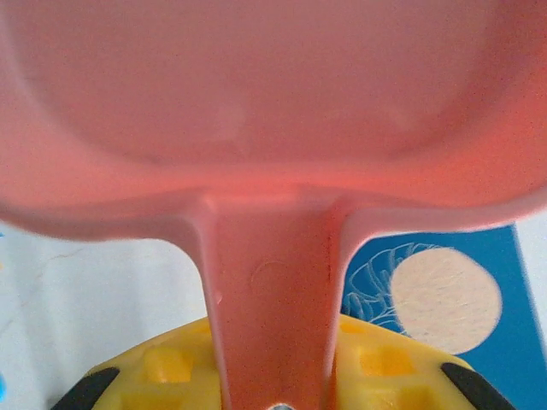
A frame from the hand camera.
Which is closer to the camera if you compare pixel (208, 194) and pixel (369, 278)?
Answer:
Pixel (208, 194)
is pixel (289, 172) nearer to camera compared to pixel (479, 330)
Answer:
Yes
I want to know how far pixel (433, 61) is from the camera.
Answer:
8.4 centimeters
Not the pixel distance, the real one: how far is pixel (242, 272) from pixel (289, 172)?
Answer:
2.9 centimeters
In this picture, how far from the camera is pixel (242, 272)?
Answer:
6.5 centimeters
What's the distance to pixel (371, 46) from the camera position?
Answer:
8.4 centimeters
